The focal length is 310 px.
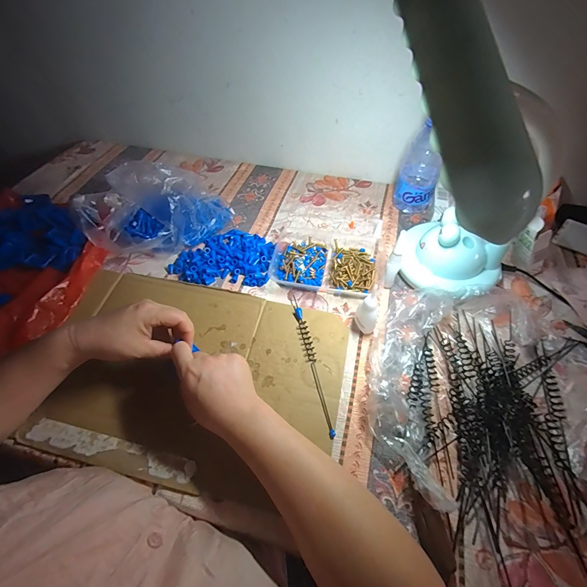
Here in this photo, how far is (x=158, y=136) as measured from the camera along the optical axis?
2.799ft

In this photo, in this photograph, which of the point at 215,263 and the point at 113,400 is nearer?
the point at 113,400

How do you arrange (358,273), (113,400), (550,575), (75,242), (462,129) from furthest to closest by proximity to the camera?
(75,242)
(358,273)
(113,400)
(550,575)
(462,129)

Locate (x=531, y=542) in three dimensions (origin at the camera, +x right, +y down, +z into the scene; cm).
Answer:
(22.9, 23.9, 29.7)

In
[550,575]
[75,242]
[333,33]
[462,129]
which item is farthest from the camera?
[333,33]

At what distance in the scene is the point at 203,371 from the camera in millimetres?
332

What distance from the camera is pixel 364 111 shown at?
550mm

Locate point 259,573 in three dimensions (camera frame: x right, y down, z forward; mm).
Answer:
(-30, 247, 273)

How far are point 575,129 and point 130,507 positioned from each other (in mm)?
884

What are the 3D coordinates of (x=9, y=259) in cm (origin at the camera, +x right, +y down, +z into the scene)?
(-47.3, -5.7, 51.4)

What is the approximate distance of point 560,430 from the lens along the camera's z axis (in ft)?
1.129

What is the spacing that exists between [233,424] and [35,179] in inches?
28.75

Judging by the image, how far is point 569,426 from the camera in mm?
350

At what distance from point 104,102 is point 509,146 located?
820mm

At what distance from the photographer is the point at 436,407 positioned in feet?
1.182

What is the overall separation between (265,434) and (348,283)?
0.806ft

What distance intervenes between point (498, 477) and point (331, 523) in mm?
193

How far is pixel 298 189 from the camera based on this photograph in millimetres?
622

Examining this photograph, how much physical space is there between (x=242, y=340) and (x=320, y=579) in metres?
0.260

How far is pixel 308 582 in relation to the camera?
0.422 metres

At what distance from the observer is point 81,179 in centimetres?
65.0

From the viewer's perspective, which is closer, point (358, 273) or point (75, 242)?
point (358, 273)

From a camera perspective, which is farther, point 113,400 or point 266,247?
point 266,247
